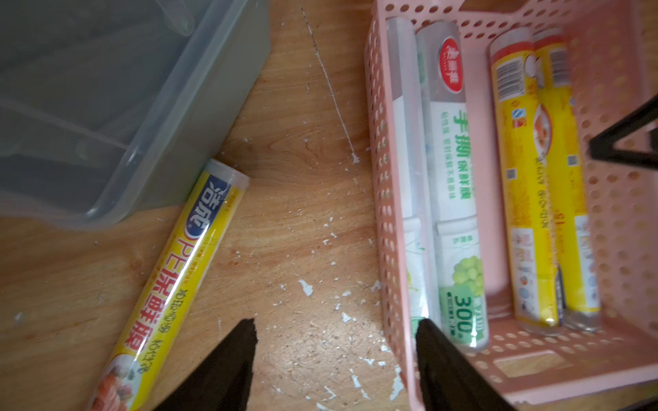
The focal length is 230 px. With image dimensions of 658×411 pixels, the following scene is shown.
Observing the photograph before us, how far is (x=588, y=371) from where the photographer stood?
0.190 m

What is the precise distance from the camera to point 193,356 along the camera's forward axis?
22.8 centimetres

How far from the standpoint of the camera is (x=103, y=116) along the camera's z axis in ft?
0.349

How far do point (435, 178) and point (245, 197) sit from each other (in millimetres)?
193

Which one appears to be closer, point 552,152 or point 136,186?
point 136,186

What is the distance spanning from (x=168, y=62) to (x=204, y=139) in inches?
2.89

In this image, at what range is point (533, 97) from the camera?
24.2cm

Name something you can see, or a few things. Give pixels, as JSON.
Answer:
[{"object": "basket wall", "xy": [379, 178]}, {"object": "clear lidded plastic box", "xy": [89, 107]}]

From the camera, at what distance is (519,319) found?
0.822 feet

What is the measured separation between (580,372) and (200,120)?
35.8 centimetres

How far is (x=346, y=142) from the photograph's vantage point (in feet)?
0.852

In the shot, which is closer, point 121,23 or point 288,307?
point 121,23

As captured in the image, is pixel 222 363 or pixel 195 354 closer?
pixel 222 363

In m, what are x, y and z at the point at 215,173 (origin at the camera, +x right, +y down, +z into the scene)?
(-0.102, -0.023, 0.204)

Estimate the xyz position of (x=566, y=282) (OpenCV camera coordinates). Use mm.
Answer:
(248, 80, 240)

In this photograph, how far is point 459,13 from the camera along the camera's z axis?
0.751 ft

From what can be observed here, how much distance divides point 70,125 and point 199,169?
0.118 m

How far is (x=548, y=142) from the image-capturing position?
0.248m
